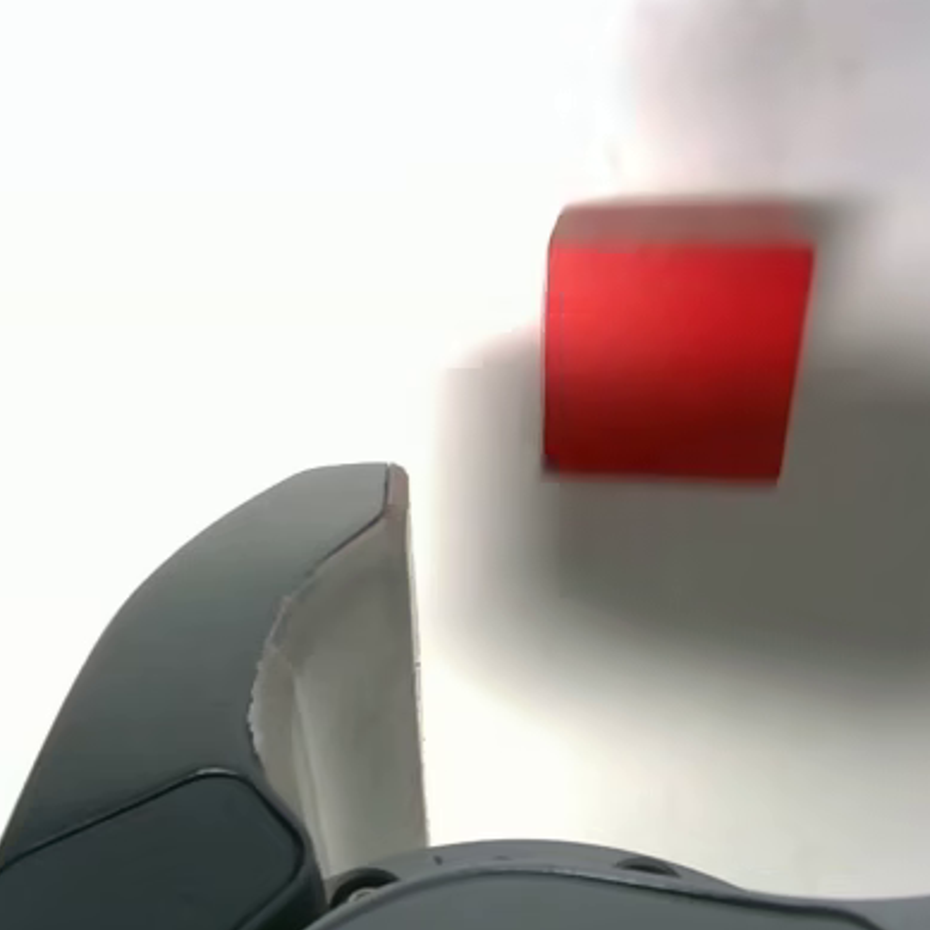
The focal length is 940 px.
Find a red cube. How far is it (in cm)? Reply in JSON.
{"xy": [675, 302], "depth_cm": 15.1}
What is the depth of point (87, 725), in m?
0.08
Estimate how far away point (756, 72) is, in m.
0.16
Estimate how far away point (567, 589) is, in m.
0.22
